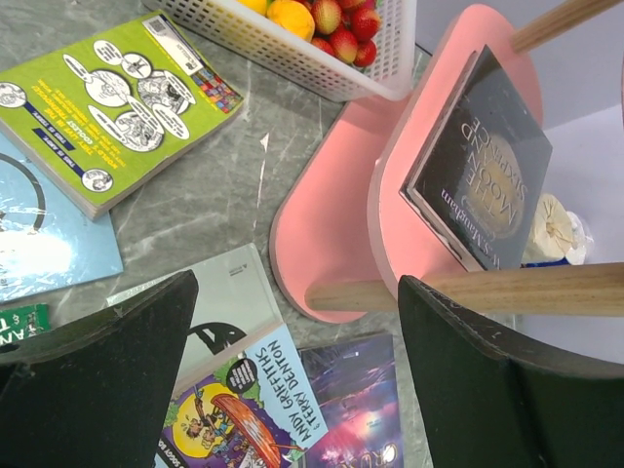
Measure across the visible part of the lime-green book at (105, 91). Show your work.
Real span ≈ 13.2 cm
Opposite edges: (70, 45), (163, 168)
Span in the image = √((163 - 70)² + (168 - 45)²) = 154 px
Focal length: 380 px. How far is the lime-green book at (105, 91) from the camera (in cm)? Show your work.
Depth = focal length × real span / span in the image = 380 × 13.2 / 154 = 32.6 cm
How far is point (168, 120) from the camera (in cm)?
36.8
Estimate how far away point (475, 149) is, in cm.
34.7
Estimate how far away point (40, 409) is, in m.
0.065
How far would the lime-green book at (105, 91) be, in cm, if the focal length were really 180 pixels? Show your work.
Depth = focal length × real span / span in the image = 180 × 13.2 / 154 = 15.4 cm
